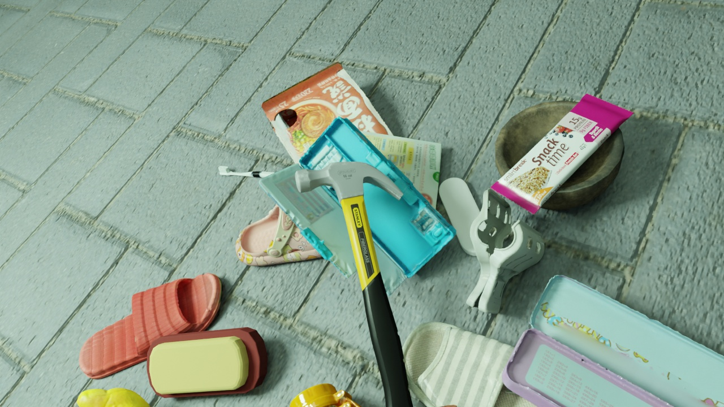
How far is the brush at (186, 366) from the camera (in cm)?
69.7
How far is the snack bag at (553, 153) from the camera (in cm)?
66.7
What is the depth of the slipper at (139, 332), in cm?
77.9
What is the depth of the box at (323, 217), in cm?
70.2
